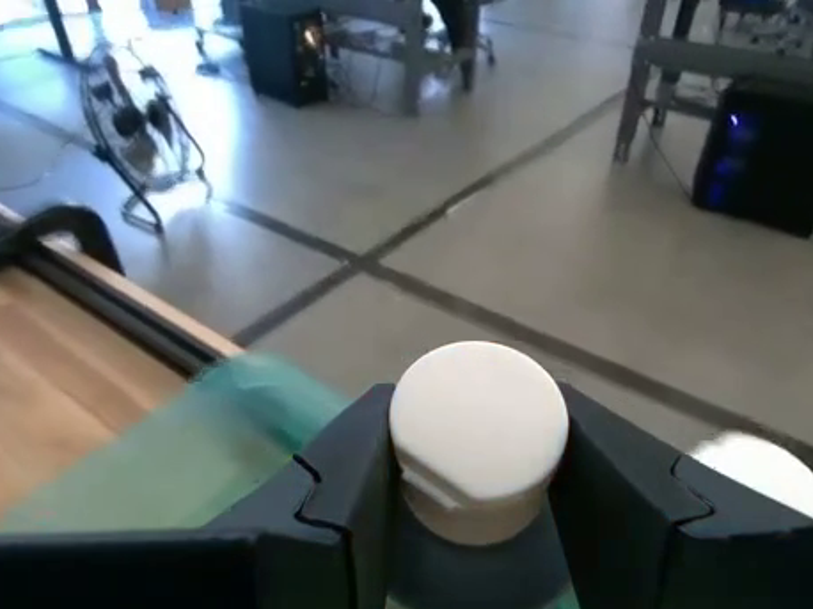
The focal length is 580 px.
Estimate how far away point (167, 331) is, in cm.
37.7
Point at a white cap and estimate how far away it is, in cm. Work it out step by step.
Pixel: (478, 411)
Edges: (461, 343), (504, 538)
Apparent size = √((504 − 461)² + (538 − 343)²) = 200 px
Actual size ≈ 3.0 cm
Distance = focal length × actual size ÷ apparent size = 580 × 3.0 ÷ 200 = 8.7 cm
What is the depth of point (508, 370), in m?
0.09
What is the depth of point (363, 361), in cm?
160.0
